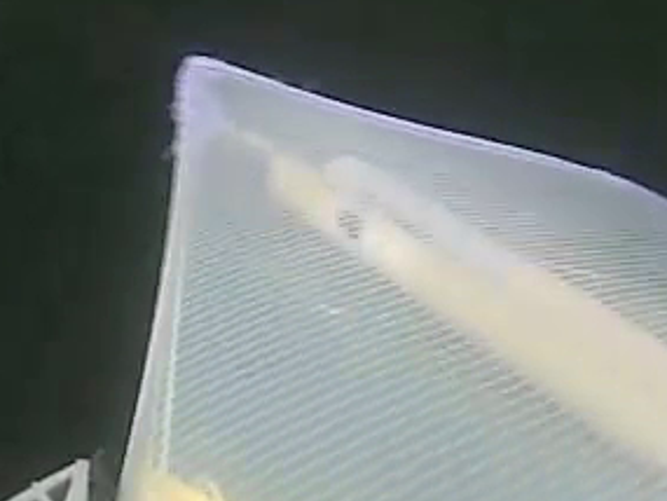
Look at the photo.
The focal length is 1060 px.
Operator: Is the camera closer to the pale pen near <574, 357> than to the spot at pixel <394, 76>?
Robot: yep
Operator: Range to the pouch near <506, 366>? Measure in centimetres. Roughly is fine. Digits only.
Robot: 24
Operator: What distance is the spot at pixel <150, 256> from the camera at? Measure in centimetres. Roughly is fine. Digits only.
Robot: 27
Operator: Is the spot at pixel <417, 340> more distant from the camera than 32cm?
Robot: nope
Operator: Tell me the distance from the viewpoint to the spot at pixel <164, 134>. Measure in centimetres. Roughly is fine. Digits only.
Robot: 27
